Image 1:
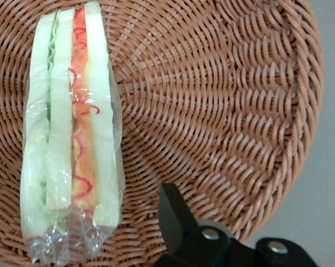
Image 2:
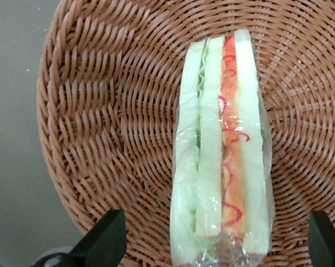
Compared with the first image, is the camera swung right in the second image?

No.

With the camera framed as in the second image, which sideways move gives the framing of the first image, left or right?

Right.

